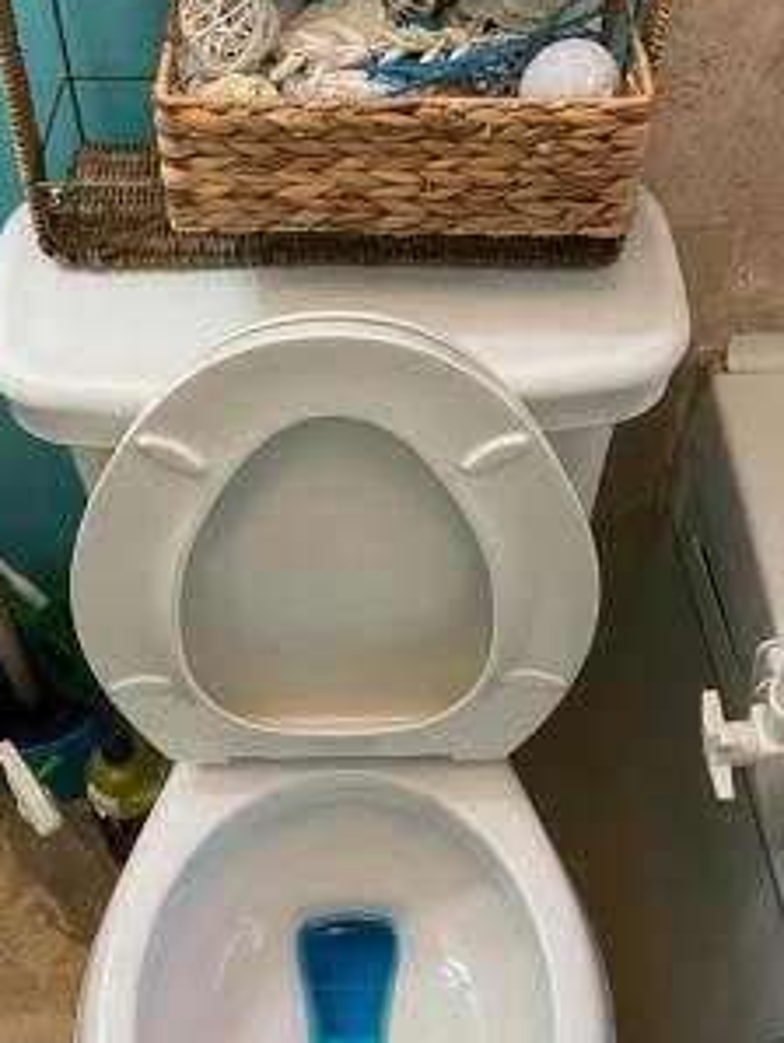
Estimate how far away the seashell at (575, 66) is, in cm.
78.2
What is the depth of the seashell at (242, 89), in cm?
77.6
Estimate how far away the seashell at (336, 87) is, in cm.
78.1
